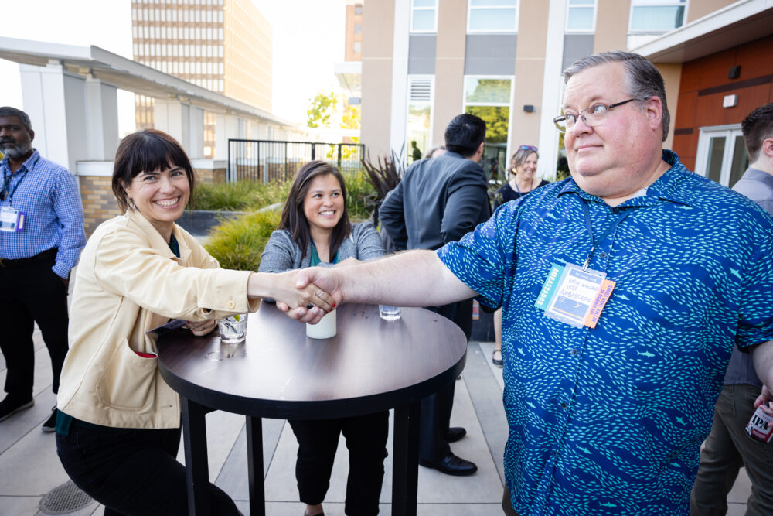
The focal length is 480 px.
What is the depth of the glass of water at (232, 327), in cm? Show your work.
Endpoints: (217, 323), (247, 323)
Real span: about 10.2 cm
Span in pixels = 247 - 217 = 30 px
Distance from the camera = focal length * real span / span in pixels = 480 * 10.2 / 30 = 163.2 cm
